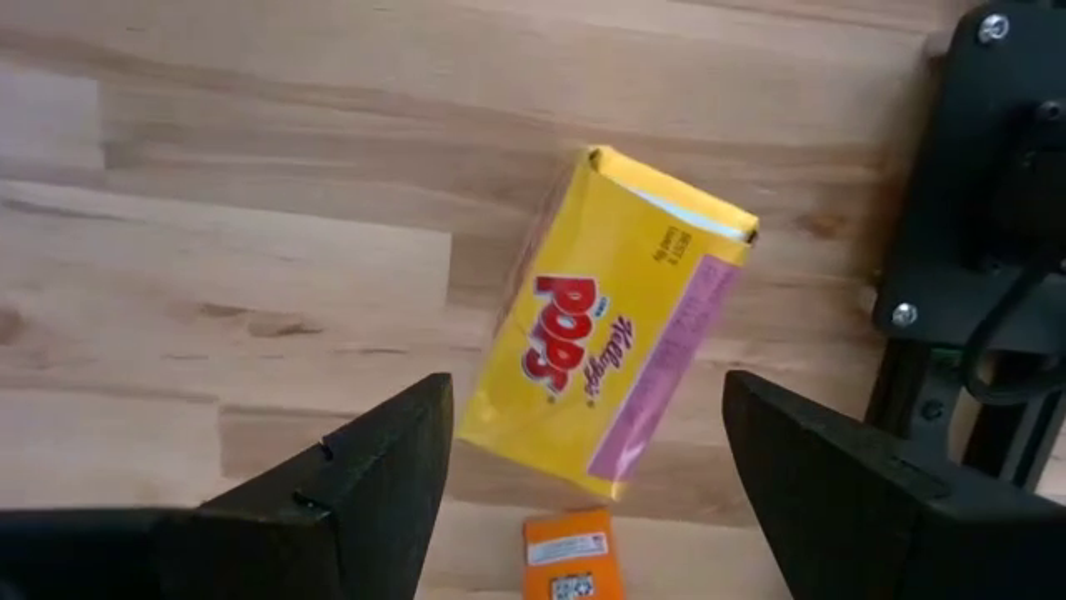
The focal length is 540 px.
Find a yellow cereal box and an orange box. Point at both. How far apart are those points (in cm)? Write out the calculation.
Yellow cereal box: at (638, 252), depth ≈ 10.7 cm
Orange box: at (572, 559), depth ≈ 24.2 cm
Offset in the image plane ≈ 12.6 cm
Depth offset = 24.2 − 10.7 = 13.5 cm
Total distance = √(offset in the image plane² + depth offset²) = √(12.6² + 13.5²) = 18.5 cm
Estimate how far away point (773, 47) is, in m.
0.212
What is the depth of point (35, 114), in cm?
21.5
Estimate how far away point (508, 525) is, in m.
0.271
